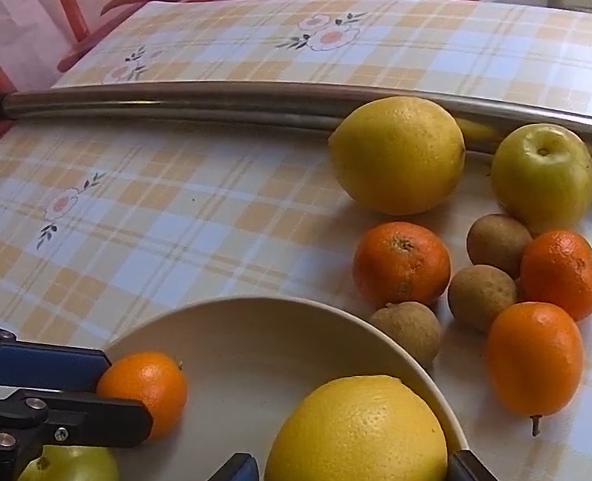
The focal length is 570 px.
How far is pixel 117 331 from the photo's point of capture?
289mm

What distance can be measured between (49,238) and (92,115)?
0.416 ft

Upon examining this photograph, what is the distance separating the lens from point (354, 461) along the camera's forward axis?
0.410 ft

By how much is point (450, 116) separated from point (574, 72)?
12.4cm

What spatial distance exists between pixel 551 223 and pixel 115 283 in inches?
9.04

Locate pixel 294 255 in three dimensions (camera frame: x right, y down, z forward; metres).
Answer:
(-0.001, 0.007, 0.280)

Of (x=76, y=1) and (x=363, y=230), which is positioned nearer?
(x=363, y=230)

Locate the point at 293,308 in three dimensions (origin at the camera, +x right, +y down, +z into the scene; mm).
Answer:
(-1, 26, 223)

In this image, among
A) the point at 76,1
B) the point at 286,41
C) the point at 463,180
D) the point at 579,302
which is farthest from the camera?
the point at 76,1

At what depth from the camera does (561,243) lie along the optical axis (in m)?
0.194

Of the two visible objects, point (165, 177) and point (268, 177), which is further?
point (165, 177)

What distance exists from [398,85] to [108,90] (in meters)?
0.228

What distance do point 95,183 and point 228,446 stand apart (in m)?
0.244

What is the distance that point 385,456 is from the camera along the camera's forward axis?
4.94 inches

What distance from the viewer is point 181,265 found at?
0.995ft

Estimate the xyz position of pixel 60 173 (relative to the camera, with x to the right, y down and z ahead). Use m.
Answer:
(-0.184, -0.057, 0.421)

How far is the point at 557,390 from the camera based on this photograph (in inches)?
6.68

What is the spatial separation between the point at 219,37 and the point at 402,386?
0.419 metres

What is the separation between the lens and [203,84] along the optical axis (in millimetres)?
373

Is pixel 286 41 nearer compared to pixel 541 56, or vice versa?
pixel 541 56

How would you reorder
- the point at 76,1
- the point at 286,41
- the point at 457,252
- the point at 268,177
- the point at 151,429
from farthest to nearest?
the point at 76,1 → the point at 286,41 → the point at 268,177 → the point at 457,252 → the point at 151,429

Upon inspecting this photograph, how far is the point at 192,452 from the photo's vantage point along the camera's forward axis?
0.724ft

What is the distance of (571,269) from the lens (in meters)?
0.189
